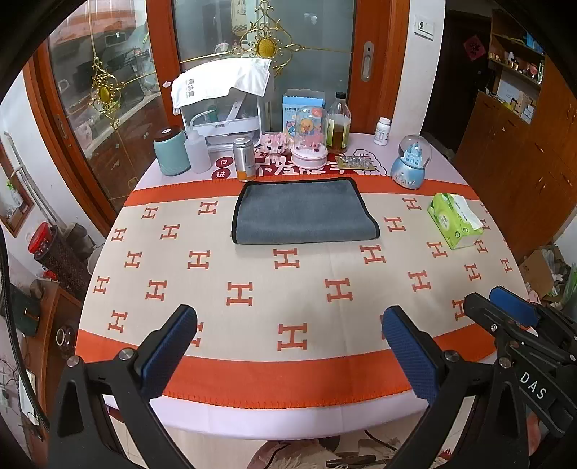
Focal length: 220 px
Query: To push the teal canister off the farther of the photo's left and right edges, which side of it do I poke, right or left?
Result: Left.
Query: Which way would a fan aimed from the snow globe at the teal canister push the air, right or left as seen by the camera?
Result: Left.
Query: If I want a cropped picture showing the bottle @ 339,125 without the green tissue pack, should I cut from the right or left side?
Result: Right.
